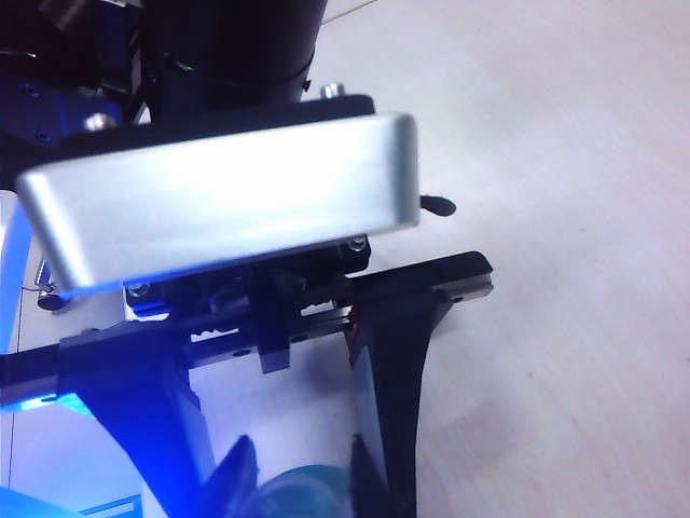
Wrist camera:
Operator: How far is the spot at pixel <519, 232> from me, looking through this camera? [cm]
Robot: 24.3
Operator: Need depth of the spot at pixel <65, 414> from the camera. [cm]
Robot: 24.8
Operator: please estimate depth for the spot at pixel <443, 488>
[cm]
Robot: 19.2
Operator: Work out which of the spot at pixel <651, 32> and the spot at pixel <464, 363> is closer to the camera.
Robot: spot at pixel <464, 363>
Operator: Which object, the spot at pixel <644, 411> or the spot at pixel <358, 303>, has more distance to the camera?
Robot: spot at pixel <644, 411>
